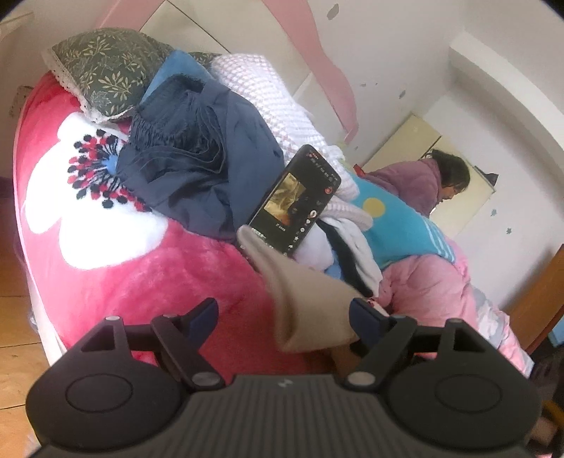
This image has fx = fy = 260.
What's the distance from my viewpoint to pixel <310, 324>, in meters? Roughly 0.148m from the viewpoint.
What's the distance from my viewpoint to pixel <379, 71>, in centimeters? Around 141.2cm.
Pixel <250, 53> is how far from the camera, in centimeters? 72.7cm, roughly.
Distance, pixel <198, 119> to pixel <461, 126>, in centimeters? That's roughly 326.1cm.
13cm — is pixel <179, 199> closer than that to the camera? no
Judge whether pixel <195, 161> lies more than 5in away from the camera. yes
